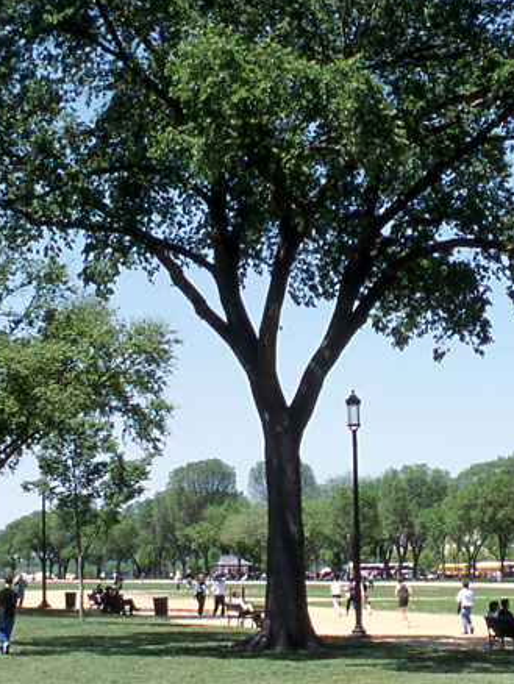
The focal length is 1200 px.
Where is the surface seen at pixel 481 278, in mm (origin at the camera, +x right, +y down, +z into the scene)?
(5357, -1509, 28527)

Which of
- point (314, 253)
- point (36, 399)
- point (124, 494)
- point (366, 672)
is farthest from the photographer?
point (124, 494)

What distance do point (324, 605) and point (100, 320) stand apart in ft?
59.6

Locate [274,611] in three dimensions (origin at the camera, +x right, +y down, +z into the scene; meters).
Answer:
(0.36, 5.54, 24.92)

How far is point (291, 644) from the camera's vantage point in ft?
81.1

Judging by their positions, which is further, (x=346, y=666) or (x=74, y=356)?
(x=74, y=356)

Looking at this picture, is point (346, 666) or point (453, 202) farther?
point (453, 202)

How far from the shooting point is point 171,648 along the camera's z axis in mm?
26399

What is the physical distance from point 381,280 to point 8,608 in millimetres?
10365

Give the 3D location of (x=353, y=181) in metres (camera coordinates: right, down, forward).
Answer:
(2.13, -3.52, 26.27)

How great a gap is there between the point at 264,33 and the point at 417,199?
5830 millimetres

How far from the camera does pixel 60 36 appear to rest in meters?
24.9

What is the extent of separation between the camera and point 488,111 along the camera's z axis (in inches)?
969

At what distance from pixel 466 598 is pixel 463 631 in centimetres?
219

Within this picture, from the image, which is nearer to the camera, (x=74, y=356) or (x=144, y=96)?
(x=144, y=96)

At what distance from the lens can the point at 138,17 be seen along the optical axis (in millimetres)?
24588

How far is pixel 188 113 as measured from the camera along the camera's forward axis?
21.7 metres

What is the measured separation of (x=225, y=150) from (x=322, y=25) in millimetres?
3969

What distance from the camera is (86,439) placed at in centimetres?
4764

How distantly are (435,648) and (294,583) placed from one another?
12.4 feet

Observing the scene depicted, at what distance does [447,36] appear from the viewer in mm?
23148

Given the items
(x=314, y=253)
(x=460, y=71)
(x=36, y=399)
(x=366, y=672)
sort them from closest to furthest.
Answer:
(x=366, y=672), (x=460, y=71), (x=314, y=253), (x=36, y=399)

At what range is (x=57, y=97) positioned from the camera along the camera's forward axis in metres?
25.3
